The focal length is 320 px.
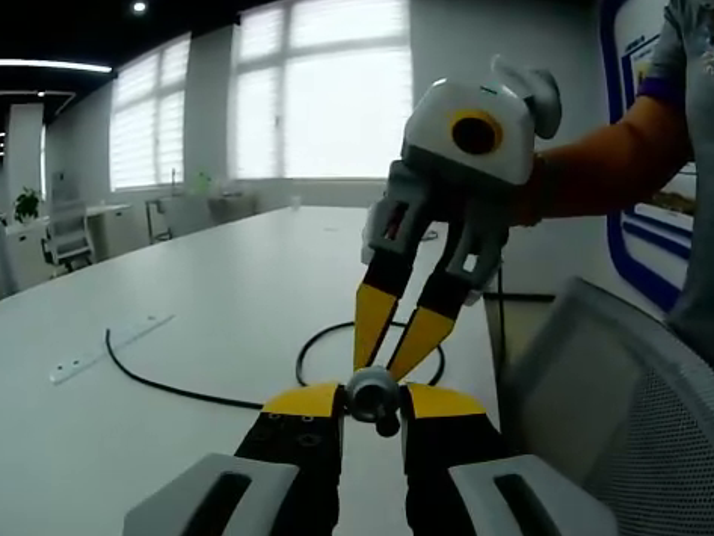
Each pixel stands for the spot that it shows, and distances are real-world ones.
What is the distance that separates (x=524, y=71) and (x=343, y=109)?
2.506 m

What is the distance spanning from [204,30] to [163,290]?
10.783 ft

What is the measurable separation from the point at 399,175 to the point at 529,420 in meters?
0.311

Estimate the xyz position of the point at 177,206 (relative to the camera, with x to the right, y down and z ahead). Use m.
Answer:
(-0.951, -0.307, 1.478)

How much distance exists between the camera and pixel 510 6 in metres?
1.628

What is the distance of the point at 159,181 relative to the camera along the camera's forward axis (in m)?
3.143

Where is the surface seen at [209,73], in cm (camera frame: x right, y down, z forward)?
(-154.2, -194.0, 256.8)

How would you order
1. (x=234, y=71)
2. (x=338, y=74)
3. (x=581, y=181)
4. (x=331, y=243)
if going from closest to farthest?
(x=581, y=181), (x=331, y=243), (x=338, y=74), (x=234, y=71)

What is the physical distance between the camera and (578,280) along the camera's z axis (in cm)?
30.2

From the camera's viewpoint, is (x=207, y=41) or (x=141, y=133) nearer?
(x=207, y=41)

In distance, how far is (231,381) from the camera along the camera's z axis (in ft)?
1.285

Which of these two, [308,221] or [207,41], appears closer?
[308,221]

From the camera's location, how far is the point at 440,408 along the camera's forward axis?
9.3cm

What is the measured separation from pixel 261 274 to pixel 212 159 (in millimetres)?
2548

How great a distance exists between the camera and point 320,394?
0.103m

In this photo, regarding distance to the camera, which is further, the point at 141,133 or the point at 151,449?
the point at 141,133

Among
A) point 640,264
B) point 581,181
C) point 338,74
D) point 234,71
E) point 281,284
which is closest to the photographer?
point 581,181

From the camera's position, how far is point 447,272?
0.168m

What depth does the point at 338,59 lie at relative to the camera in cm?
223.6

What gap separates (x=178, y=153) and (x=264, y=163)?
118.0 cm

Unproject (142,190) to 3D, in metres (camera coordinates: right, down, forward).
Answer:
(-2.660, -0.884, 3.228)

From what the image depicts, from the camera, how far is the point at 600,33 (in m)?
1.402

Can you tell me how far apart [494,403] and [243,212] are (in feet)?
8.456
